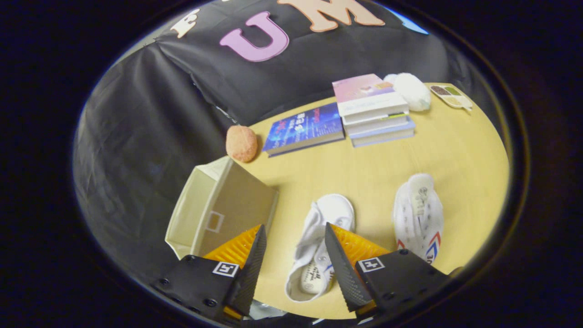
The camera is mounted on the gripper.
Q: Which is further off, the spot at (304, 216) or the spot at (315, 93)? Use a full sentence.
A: Of the spot at (304, 216) and the spot at (315, 93), the one sitting further away is the spot at (315, 93).
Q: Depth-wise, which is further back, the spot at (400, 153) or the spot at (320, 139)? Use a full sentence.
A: Comparing the spot at (320, 139) and the spot at (400, 153), the more distant object is the spot at (320, 139).
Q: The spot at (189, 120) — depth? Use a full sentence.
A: Measured from the camera, the spot at (189, 120) is 63.3cm away.
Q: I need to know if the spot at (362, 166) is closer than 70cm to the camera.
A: Yes.
